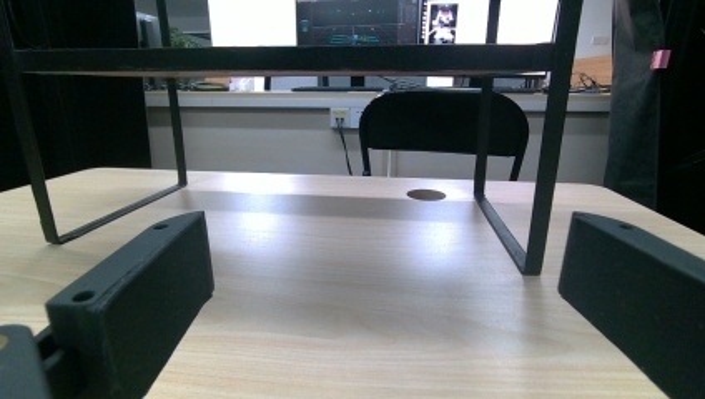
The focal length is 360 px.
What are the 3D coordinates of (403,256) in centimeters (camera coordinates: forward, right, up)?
(30.7, 4.3, -4.9)

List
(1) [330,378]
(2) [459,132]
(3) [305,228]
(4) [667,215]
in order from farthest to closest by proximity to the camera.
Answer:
1. (4) [667,215]
2. (2) [459,132]
3. (3) [305,228]
4. (1) [330,378]

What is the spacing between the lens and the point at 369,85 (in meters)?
1.892

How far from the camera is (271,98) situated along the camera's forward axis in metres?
1.556

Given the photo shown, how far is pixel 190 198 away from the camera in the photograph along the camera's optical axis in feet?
1.510

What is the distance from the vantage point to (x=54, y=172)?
52.71 inches

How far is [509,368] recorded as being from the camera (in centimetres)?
18.1

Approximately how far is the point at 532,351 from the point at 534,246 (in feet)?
0.209

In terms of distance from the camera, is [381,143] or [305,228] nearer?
[305,228]

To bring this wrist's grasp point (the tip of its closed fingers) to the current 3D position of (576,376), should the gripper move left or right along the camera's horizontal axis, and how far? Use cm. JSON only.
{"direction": "right", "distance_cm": 10.1}

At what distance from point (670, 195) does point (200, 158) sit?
179.6 centimetres

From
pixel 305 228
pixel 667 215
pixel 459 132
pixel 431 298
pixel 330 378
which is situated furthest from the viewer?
pixel 667 215

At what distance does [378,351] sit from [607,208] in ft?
1.273

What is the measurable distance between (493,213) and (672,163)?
1.117 meters

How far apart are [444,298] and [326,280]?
0.085 metres

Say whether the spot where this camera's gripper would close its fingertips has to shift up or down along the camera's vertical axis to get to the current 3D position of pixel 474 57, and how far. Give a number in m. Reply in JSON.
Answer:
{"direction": "up", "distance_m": 0.099}

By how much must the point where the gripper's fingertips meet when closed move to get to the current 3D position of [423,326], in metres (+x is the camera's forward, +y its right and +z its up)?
(0.103, 0.034, -0.069)

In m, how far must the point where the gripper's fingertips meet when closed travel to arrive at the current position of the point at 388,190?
0.396

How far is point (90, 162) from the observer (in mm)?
1387

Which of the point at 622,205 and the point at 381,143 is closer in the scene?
the point at 622,205

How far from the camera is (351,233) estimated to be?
354mm

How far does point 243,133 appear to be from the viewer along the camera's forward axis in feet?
5.306

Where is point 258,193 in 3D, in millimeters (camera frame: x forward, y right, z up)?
(480, -124, 7)

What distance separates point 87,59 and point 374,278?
0.282 meters

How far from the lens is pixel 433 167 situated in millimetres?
1466

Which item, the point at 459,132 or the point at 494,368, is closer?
the point at 494,368

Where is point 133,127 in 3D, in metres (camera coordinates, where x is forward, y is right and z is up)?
(1.330, -0.806, 0.267)
